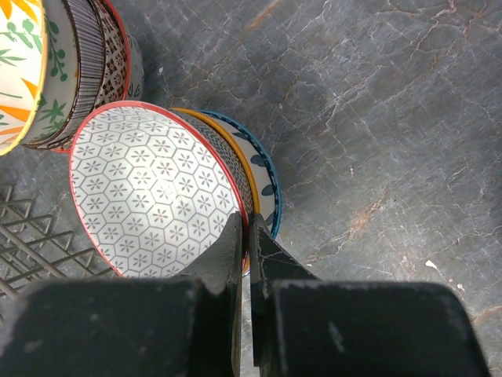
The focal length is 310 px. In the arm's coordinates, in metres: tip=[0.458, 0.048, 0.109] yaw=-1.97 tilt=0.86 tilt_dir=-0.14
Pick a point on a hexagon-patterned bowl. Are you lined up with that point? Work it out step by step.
Hexagon-patterned bowl: pixel (155, 194)
Spot straight below the gripper: (282, 203)
Error right in the image: about -0.067 m
Error up in the image: about 0.011 m
Image right, in the arm's axes = (cos(yaw), sin(yaw)) = (cos(-1.97), sin(-1.97)) = (-0.389, -0.921)
Image up, in the arm's axes = (-sin(yaw), cos(yaw)) = (0.921, -0.389)
Move = error right * image right + error up * image up = -0.067 * (-0.389, -0.921) + 0.011 * (0.921, -0.389) = (0.036, 0.057) m
Target = tip + move = (0.458, 0.048) + (0.036, 0.057) = (0.494, 0.105) m
Length of the move = sqrt(0.036^2 + 0.057^2) = 0.067 m
Lined up (within 0.02 m)? 0.067 >= 0.02, so no
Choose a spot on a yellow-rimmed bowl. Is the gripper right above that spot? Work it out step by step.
Yellow-rimmed bowl: pixel (23, 33)
Spot straight below the gripper: (282, 203)
Error right in the image: about -0.171 m
Error up in the image: about 0.121 m
Image right, in the arm's axes = (cos(yaw), sin(yaw)) = (cos(-1.97), sin(-1.97)) = (-0.389, -0.921)
Image up, in the arm's axes = (-sin(yaw), cos(yaw)) = (0.921, -0.389)
Move = error right * image right + error up * image up = -0.171 * (-0.389, -0.921) + 0.121 * (0.921, -0.389) = (0.178, 0.110) m
Target = tip + move = (0.458, 0.048) + (0.178, 0.110) = (0.636, 0.158) m
Length of the move = sqrt(0.178^2 + 0.110^2) = 0.209 m
Lined up (within 0.02 m)? 0.209 >= 0.02, so no
